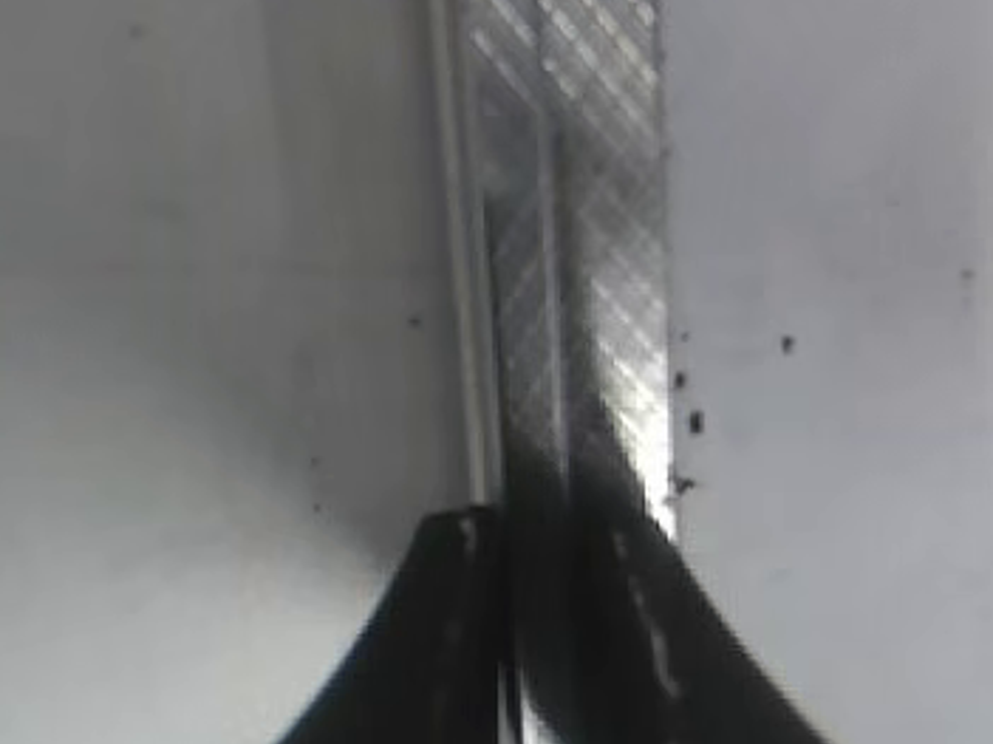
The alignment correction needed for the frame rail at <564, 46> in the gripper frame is 3mm to the right and 49mm up.
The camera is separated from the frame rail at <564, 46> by 109mm.
